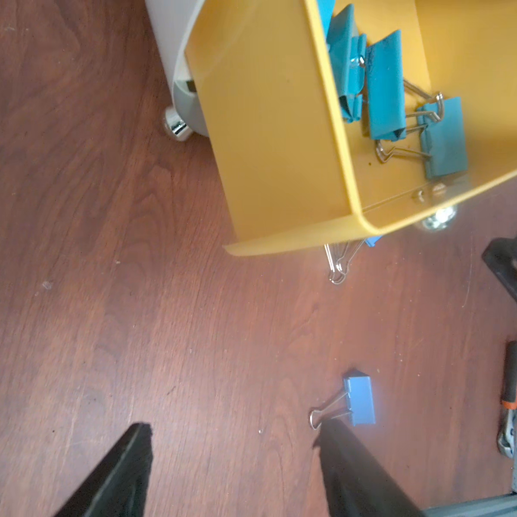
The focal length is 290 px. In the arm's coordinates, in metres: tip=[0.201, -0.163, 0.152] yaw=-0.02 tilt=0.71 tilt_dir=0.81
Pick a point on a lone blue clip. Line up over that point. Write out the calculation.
Lone blue clip: pixel (360, 400)
Where the gripper would land: (144, 342)
Error right in the image ≈ 0.228 m
Error up in the image ≈ -0.080 m
Image right, in the arm's axes = (cos(yaw), sin(yaw)) = (cos(-0.02), sin(-0.02)) = (1.000, -0.020)
Image up, in the arm's axes = (-sin(yaw), cos(yaw)) = (0.020, 1.000)
Move = error right × image right + error up × image up = 0.228 × (1.000, -0.020) + (-0.080) × (0.020, 1.000) = (0.226, -0.085) m
New position = tip + move = (0.201, -0.163) + (0.226, -0.085) = (0.427, -0.248) m
Length of the move = √(0.226² + (-0.085)²) = 0.241 m
Lined up to begin with (within 0.02 m)? 0.241 ≥ 0.02, so no
